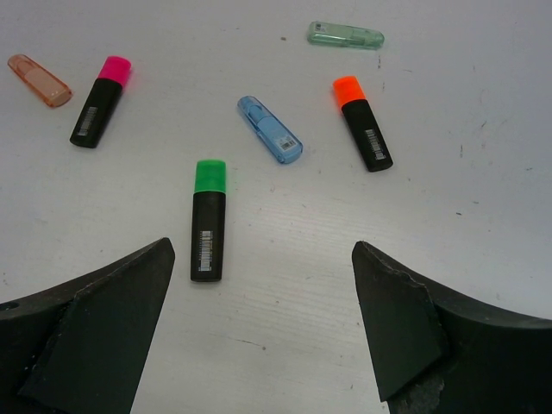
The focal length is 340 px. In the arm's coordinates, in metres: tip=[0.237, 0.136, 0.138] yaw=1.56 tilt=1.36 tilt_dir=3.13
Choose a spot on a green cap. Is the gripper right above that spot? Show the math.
Green cap: at (210, 172)
Going straight down, the gripper lands at: (269, 306)
Error right in the picture: about -0.052 m
Error up in the picture: about 0.109 m
Picture right, in the arm's axes = (cos(yaw), sin(yaw)) = (cos(1.56), sin(1.56)) = (0.011, 1.000)
Picture up, in the arm's axes = (-sin(yaw), cos(yaw)) = (-1.000, 0.011)
Move = error right * picture right + error up * picture up = -0.052 * (0.011, 1.000) + 0.109 * (-1.000, 0.011) = (-0.110, -0.051) m
New position = tip + move = (0.237, 0.136) + (-0.110, -0.051) = (0.127, 0.085) m
Distance to move = sqrt((-0.110)^2 + (-0.051)^2) = 0.121 m
Lined up (within 0.02 m)? 0.121 >= 0.02, so no
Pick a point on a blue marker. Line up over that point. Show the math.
Blue marker: at (285, 146)
Going straight down, the gripper lands at: (269, 306)
Error right in the picture: about 0.012 m
Error up in the picture: about 0.139 m
Picture right, in the arm's axes = (cos(yaw), sin(yaw)) = (cos(1.56), sin(1.56)) = (0.011, 1.000)
Picture up, in the arm's axes = (-sin(yaw), cos(yaw)) = (-1.000, 0.011)
Move = error right * picture right + error up * picture up = 0.012 * (0.011, 1.000) + 0.139 * (-1.000, 0.011) = (-0.139, 0.014) m
New position = tip + move = (0.237, 0.136) + (-0.139, 0.014) = (0.098, 0.150) m
Distance to move = sqrt((-0.139)^2 + 0.014^2) = 0.140 m
Lined up already (within 0.02 m)? 0.140 >= 0.02, so no
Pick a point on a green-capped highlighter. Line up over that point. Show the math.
Green-capped highlighter: at (210, 193)
Going straight down, the gripper lands at: (269, 306)
Error right in the picture: about -0.050 m
Error up in the picture: about 0.088 m
Picture right, in the arm's axes = (cos(yaw), sin(yaw)) = (cos(1.56), sin(1.56)) = (0.011, 1.000)
Picture up, in the arm's axes = (-sin(yaw), cos(yaw)) = (-1.000, 0.011)
Move = error right * picture right + error up * picture up = -0.050 * (0.011, 1.000) + 0.088 * (-1.000, 0.011) = (-0.089, -0.049) m
New position = tip + move = (0.237, 0.136) + (-0.089, -0.049) = (0.148, 0.087) m
Distance to move = sqrt((-0.089)^2 + (-0.049)^2) = 0.102 m
Lined up already (within 0.02 m)? 0.102 >= 0.02, so no
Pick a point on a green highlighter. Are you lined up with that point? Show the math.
Green highlighter: at (323, 34)
Going straight down, the gripper lands at: (269, 306)
Error right in the picture: about 0.056 m
Error up in the picture: about 0.295 m
Picture right, in the arm's axes = (cos(yaw), sin(yaw)) = (cos(1.56), sin(1.56)) = (0.011, 1.000)
Picture up, in the arm's axes = (-sin(yaw), cos(yaw)) = (-1.000, 0.011)
Move = error right * picture right + error up * picture up = 0.056 * (0.011, 1.000) + 0.295 * (-1.000, 0.011) = (-0.294, 0.059) m
New position = tip + move = (0.237, 0.136) + (-0.294, 0.059) = (-0.057, 0.195) m
Distance to move = sqrt((-0.294)^2 + 0.059^2) = 0.300 m
Lined up (within 0.02 m)? 0.300 >= 0.02, so no
